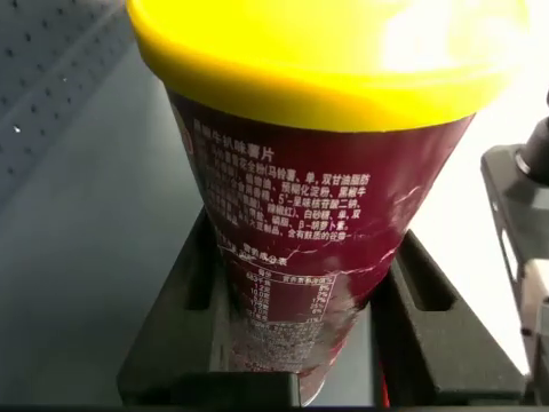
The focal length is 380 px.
i need the depth for the point at (25, 378)
A: 20.7 centimetres
B: 30.4 centimetres
C: 14.0 centimetres
-> A
Depth estimate for the point at (273, 250), please.
A: 1.6 centimetres
B: 6.8 centimetres
C: 2.6 centimetres
D: 4.2 centimetres
-> B
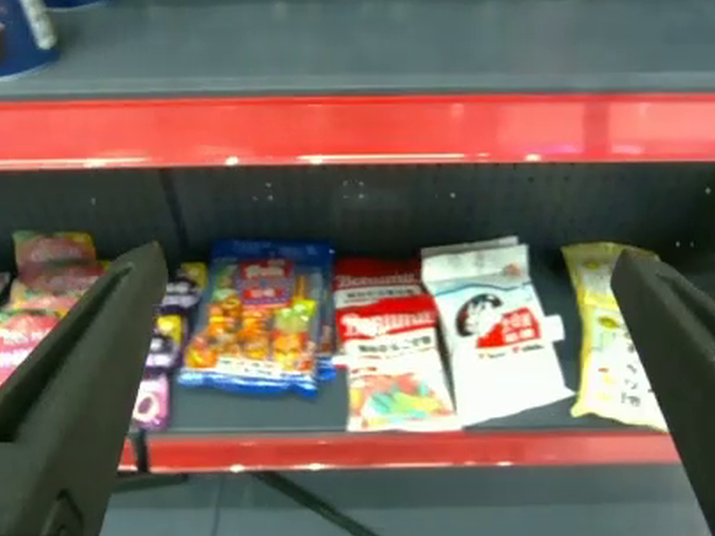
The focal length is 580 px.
i need the depth for the point at (675, 176)
A: 498.1 centimetres
B: 75.0 centimetres
C: 141.0 centimetres
D: 265.0 centimetres
-> B
Depth estimate for the point at (105, 464), please.
A: 15.3 centimetres
B: 25.4 centimetres
C: 9.2 centimetres
-> C
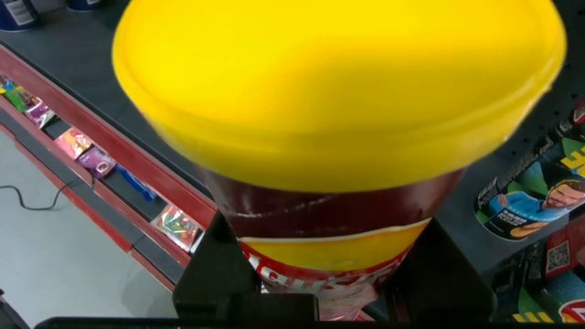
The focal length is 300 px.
i need the depth for the point at (126, 312)
A: 38.1 centimetres
B: 23.2 centimetres
C: 62.7 centimetres
D: 103.0 centimetres
-> D
Depth estimate for the point at (569, 72), please.
A: 15.4 centimetres
B: 31.9 centimetres
-> B
